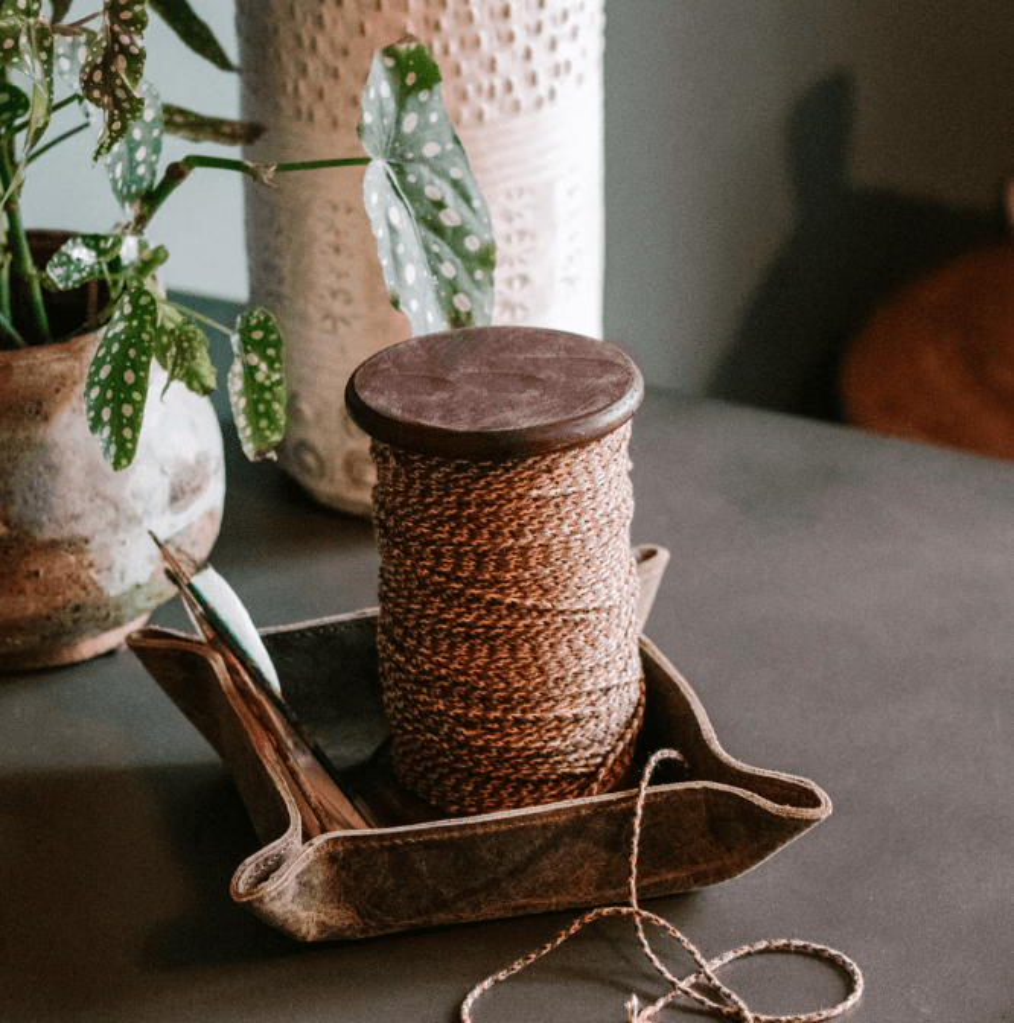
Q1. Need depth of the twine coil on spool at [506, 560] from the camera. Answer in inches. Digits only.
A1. 23.5

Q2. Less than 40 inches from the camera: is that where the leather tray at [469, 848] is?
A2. Yes

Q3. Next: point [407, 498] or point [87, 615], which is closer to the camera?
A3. point [407, 498]

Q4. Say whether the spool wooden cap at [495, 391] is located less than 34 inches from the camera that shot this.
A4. Yes

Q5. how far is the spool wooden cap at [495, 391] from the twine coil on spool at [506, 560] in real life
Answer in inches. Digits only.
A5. 2.1

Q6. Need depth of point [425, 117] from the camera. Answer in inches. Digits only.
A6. 25.4

